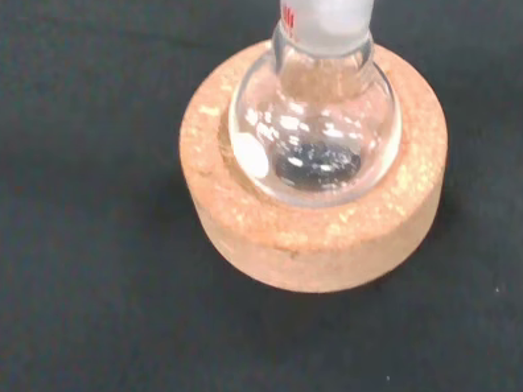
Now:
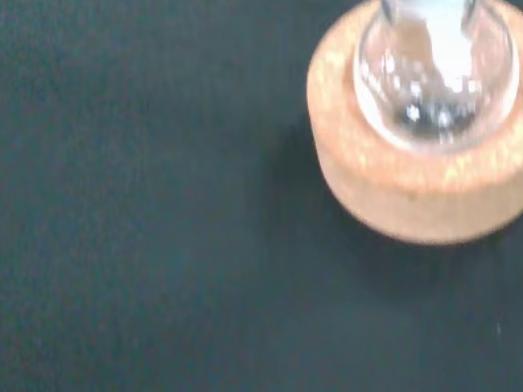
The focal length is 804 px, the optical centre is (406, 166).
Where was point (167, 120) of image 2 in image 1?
[32, 174]
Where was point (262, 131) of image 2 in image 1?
[136, 181]
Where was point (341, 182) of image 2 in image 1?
[220, 238]
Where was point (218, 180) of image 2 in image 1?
[90, 237]
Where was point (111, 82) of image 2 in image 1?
out of view
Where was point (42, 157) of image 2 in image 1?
out of view
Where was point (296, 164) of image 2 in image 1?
[174, 216]
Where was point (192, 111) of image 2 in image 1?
[59, 163]
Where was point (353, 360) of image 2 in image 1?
out of view
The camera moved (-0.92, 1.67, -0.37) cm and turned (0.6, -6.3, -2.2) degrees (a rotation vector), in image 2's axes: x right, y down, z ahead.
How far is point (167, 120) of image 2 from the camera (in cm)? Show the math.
In image 1: (32, 174)
Lens distortion: small
Corrected for the turn = (32, 174) rotated by (-0.6, 6.3, 2.2) degrees = (134, 170)
Disparity in y = 170 − 120 = 50 px
Pixels from centre = 170 − 166 = 4 px
Depth = (focal length × move down − pixels from centre × move ahead) / disparity = (804 × 1.67 − 4 × (-0.37)) / 50 = (1342.68 − (-1.48)) / 50 = 1344.16 / 50 = 26.9 cm
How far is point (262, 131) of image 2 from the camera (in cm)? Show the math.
In image 1: (136, 181)
Lens distortion: small
Corrected for the turn = (136, 181) rotated by (-0.6, 6.3, 2.2) degrees = (231, 180)
Disparity in y = 180 − 131 = 49 px
Pixels from centre = 180 − 166 = 14 px
Depth = (focal length × move down − pixels from centre × move ahead) / disparity = (804 × 1.67 − 14 × (-0.37)) / 49 = (1342.68 − (-5.18)) / 49 = 1347.86 / 49 = 27.5 cm
